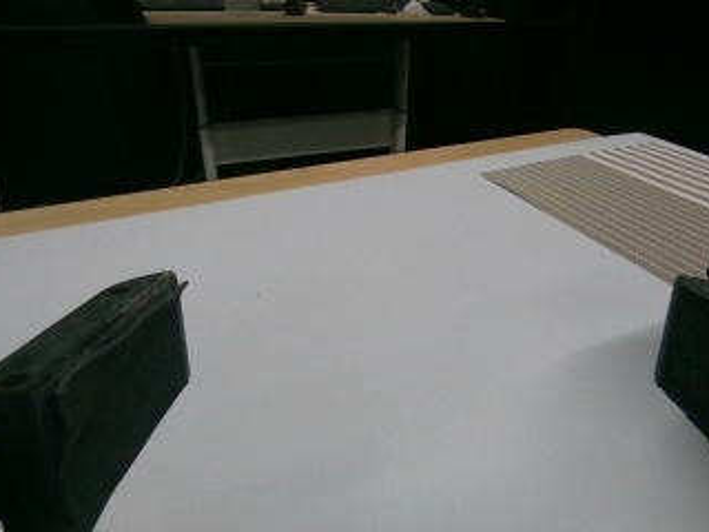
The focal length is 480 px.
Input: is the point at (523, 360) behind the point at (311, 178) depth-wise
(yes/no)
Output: no
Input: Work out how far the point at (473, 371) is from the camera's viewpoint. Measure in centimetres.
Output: 26.2 centimeters
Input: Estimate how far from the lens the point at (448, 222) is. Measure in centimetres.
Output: 41.2 centimeters
